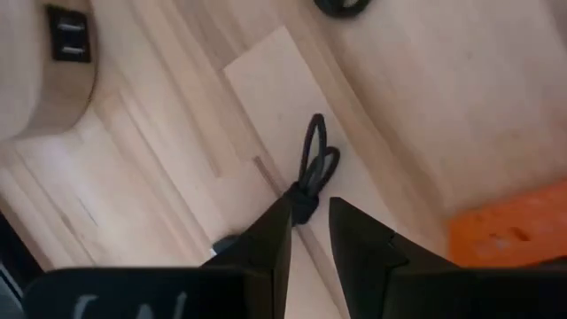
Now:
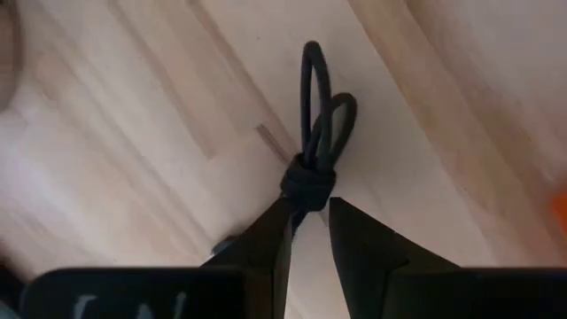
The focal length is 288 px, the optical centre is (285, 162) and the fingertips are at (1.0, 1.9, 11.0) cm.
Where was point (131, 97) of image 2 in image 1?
[165, 127]
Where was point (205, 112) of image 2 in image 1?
[217, 144]
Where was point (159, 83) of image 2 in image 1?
[187, 120]
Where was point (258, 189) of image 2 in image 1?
[250, 203]
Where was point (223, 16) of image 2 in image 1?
[238, 83]
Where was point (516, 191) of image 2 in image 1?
[426, 215]
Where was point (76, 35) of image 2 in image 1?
[134, 83]
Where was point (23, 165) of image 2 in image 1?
[70, 173]
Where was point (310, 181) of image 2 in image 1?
[300, 202]
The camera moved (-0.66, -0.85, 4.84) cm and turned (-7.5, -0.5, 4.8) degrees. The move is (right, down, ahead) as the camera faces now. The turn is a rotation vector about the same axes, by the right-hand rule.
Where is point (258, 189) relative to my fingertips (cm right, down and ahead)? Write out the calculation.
Match in image 1: (250, 203)
Lens distortion: small
With the camera's turn undone = (250, 203) rotated by (7.5, 0.5, -4.8) degrees = (255, 168)
Disparity in y = 168 − 189 = -21 px
Pixels from centre = 168 − 162 = 6 px
Depth = (focal length × move down − pixels from centre × move ahead) ÷ disparity = (288 × (-0.85) − 6 × 4.84) ÷ (-21) = (-244.8 − 29.04) ÷ (-21) = -273.84 ÷ (-21) = 13.0 cm
Right of the camera = (x − centre x) × depth ÷ focal length = (258 − 285) × 13.0 ÷ 288 = -1.2 cm
Down from the camera = (y − centre y) × depth ÷ focal length = (189 − 162) × 13.0 ÷ 288 = 1.2 cm
From the fingertips = (right, down, depth) − fingertips = (-1.2, 1.2, 13.0) − (1.0, 1.9, 11.0) = (-2.2, -0.7, 2.0) cm
Is that point where the fingertips would close? no
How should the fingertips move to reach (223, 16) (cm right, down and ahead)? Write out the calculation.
Match in image 1: (238, 83)
Lens distortion: small
With the camera's turn undone = (238, 83) rotated by (7.5, 0.5, -4.8) degrees = (230, 45)
Disparity in y = 45 − 16 = 29 px
Pixels from centre = 45 − 162 = -117 px
Depth = (focal length × move down − pixels from centre × move ahead) ÷ disparity = (288 × (-0.85) − (-117) × 4.84) ÷ 29 = (-244.8 − (-566.28)) ÷ 29 = 321.48 ÷ 29 = 11.1 cm
Right of the camera = (x − centre x) × depth ÷ focal length = (223 − 285) × 11.1 ÷ 288 = -2.4 cm
Down from the camera = (y − centre y) × depth ÷ focal length = (16 − 162) × 11.1 ÷ 288 = -5.6 cm
From the fingertips = (right, down, depth) − fingertips = (-2.4, -5.6, 11.1) − (1.0, 1.9, 11.0) = (-3.4, -7.5, 0.1) cm
Is that point where the fingertips would close? no
